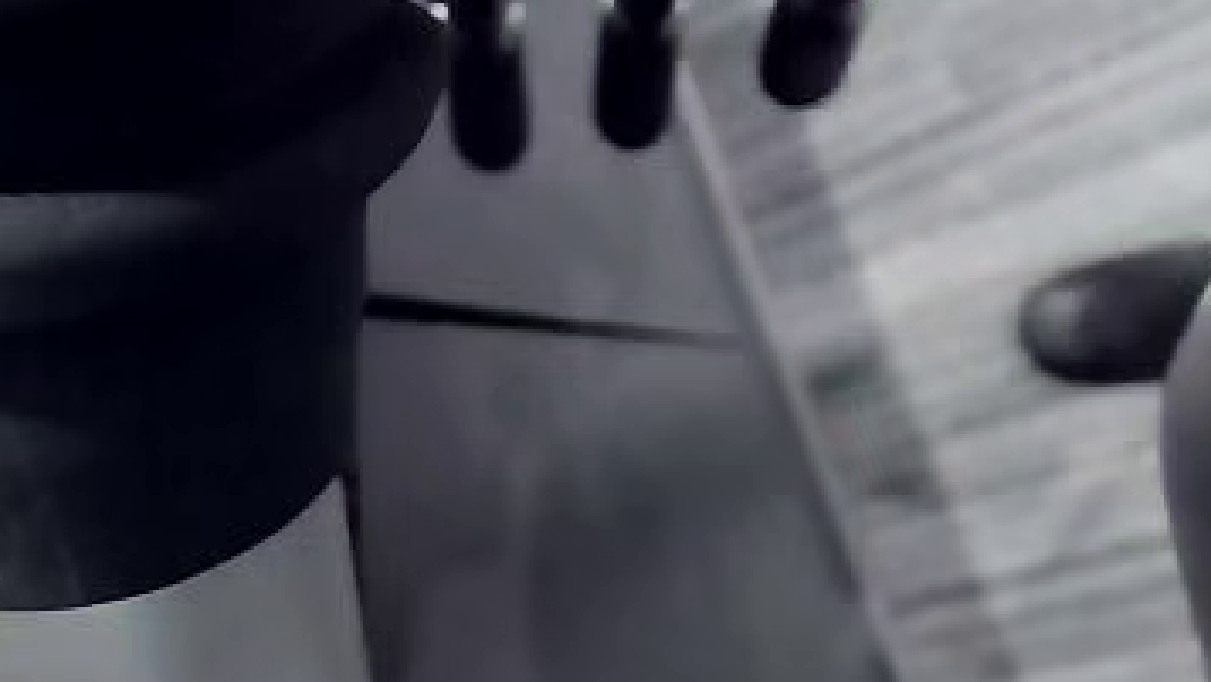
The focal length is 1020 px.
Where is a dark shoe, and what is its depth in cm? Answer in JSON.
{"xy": [1097, 324], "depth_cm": 53.5}
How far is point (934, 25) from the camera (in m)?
0.579
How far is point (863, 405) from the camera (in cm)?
59.4
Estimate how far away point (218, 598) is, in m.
0.068
